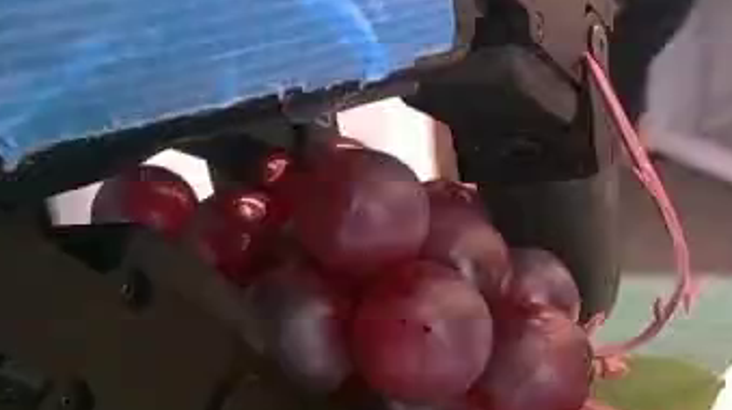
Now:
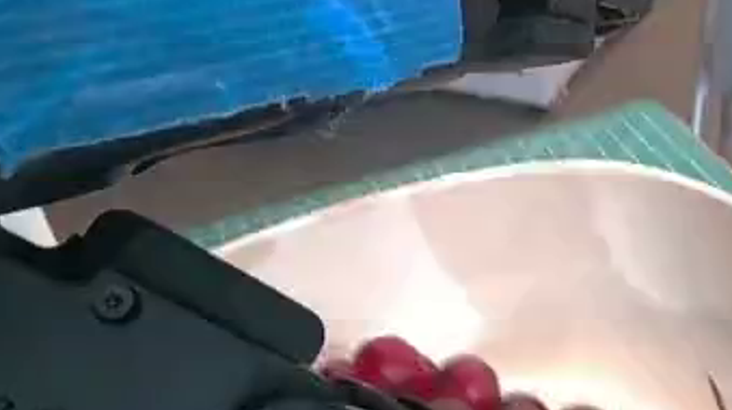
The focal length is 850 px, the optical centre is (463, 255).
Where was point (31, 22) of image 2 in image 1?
on the gripper
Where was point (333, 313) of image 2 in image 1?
out of view
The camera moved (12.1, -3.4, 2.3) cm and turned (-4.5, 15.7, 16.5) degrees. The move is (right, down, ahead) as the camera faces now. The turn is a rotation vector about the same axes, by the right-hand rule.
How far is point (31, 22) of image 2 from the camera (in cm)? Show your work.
In image 1: it moves with the camera, so can't triangulate
Estimated depth ~ 5.5 cm
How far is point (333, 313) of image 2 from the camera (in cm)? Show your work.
In image 1: out of view, so can't triangulate
Estimated depth ~ 28.6 cm
